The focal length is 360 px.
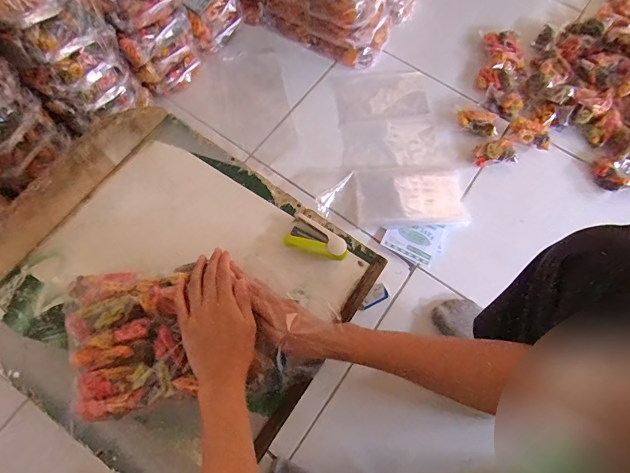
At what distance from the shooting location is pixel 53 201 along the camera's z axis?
1.542 ft

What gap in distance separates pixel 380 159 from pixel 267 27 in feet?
1.405

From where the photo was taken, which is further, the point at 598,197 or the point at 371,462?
the point at 598,197

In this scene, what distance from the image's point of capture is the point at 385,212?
704mm

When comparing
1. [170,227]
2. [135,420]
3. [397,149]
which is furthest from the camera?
[397,149]

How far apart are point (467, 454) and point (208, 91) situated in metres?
0.849

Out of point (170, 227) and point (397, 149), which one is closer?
point (170, 227)

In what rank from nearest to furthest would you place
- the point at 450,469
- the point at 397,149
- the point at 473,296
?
the point at 450,469
the point at 473,296
the point at 397,149

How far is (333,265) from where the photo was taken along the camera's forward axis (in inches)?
20.15

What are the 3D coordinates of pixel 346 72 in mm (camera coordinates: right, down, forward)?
(71, -370, 824)

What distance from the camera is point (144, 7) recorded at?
2.027 ft

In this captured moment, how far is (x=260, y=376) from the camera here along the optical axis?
42.6 centimetres

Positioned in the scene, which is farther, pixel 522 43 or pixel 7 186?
pixel 522 43

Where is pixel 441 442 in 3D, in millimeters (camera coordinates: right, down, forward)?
(202, 329, 584)

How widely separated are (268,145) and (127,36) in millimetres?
311

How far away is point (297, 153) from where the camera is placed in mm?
762

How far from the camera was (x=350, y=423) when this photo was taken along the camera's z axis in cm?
59.9

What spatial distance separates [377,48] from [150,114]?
0.533 meters

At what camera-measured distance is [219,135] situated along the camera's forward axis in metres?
0.773

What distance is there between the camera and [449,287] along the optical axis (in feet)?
2.196

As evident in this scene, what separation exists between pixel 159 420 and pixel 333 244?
30.4 cm

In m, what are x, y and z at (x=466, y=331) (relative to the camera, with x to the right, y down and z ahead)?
(0.253, 0.159, 0.609)

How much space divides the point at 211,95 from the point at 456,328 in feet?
2.257
